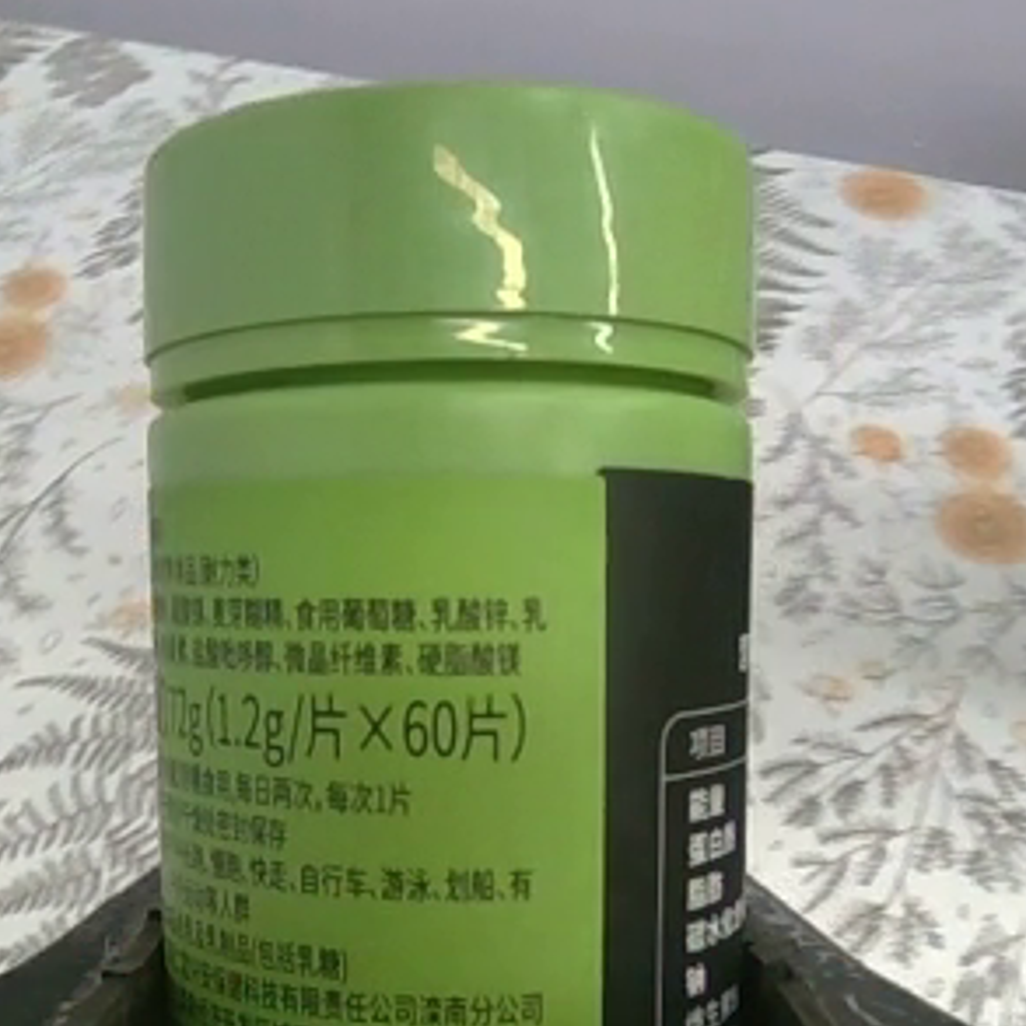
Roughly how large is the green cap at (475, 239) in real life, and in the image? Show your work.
Physical span ≈ 4.5 cm
Opposite edges: (145, 239), (751, 239)
Span in pixels = 751 - 145 = 606 px
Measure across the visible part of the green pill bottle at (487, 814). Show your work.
Physical span ≈ 4.5 cm
Opposite edges: (162, 814), (744, 814)
Span in pixels = 744 - 162 = 582 px
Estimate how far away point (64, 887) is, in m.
0.42
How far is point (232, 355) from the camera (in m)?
0.09
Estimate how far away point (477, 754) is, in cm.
9.4
